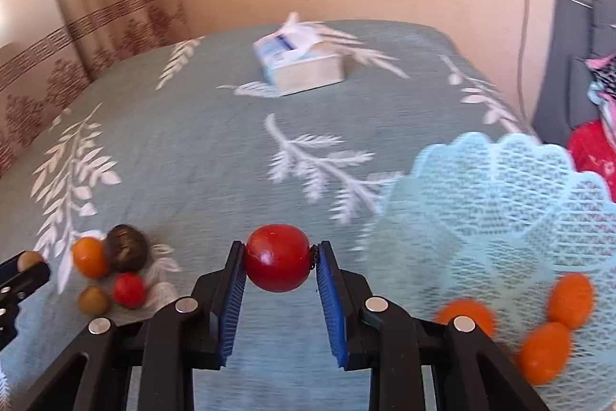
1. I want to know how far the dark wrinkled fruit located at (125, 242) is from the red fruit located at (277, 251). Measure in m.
0.150
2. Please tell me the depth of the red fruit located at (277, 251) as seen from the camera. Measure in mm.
115
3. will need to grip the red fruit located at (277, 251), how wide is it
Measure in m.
0.027
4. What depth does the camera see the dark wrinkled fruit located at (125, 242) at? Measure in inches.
8.0
